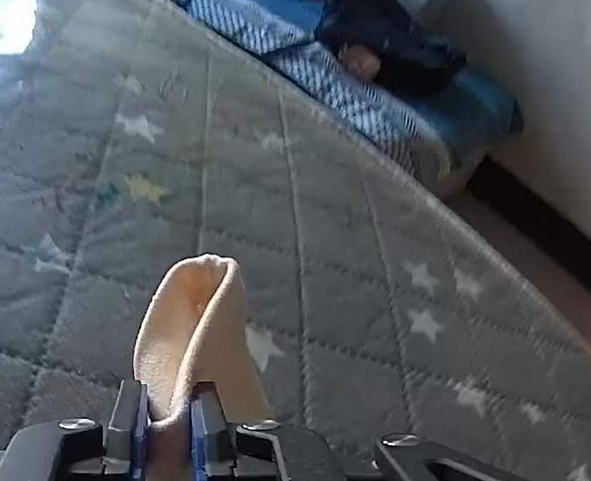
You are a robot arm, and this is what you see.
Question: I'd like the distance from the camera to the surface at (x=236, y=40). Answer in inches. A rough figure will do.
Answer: 61 in, roughly.

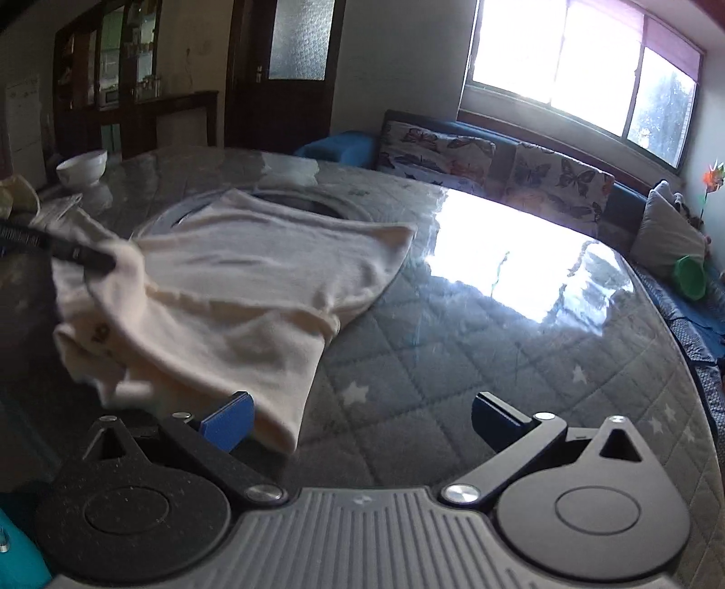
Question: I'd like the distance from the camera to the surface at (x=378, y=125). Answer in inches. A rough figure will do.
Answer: 73 in, roughly.

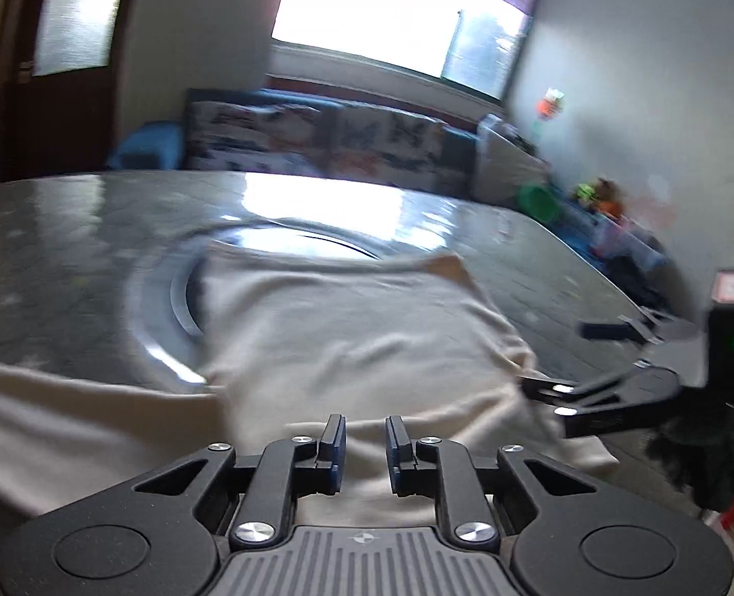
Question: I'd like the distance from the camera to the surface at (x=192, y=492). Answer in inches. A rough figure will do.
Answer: 3 in, roughly.

